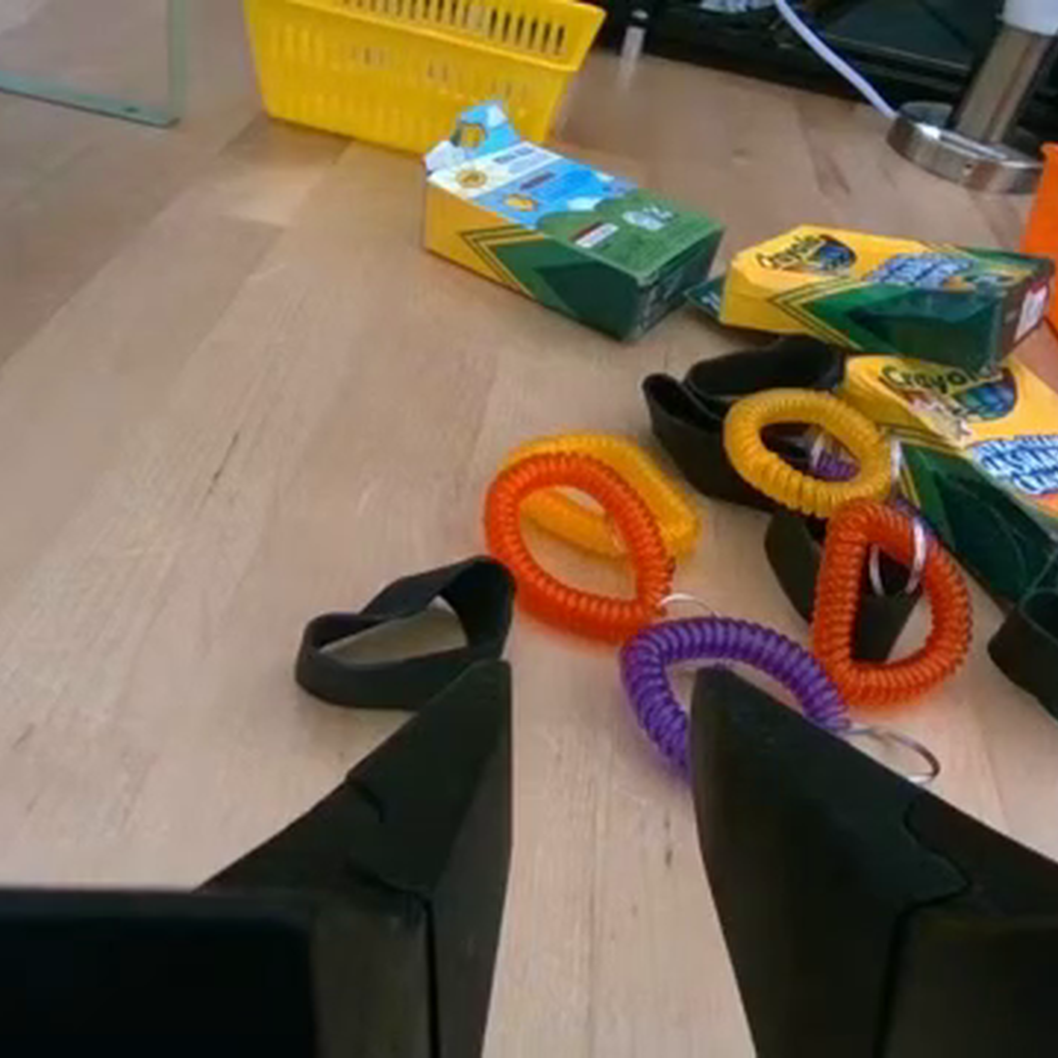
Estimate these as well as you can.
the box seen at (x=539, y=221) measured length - 5.2 in.
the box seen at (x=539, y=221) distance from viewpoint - 16.1 in.
